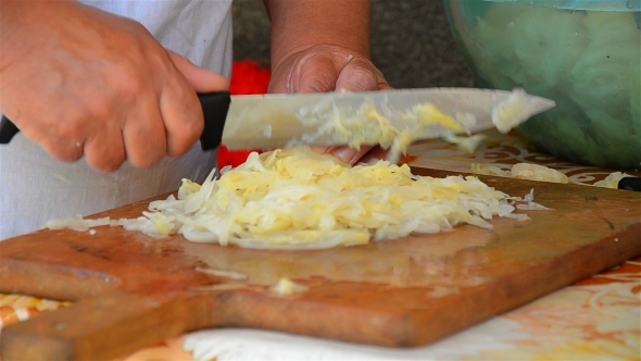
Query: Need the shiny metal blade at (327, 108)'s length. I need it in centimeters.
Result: 19.5
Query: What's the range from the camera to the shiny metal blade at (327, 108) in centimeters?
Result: 78.4
